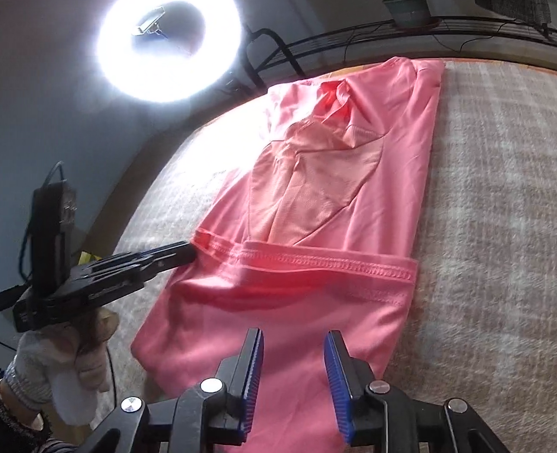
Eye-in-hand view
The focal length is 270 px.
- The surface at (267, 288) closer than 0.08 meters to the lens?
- No
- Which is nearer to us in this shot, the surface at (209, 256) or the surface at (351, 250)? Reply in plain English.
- The surface at (351, 250).
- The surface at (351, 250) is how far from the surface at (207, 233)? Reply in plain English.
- The distance is about 0.148 meters.
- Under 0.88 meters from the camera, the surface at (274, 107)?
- Yes
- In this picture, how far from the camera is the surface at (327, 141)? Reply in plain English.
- It's about 0.235 meters away.
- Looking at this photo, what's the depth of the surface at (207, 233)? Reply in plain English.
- Depth: 0.258 meters.
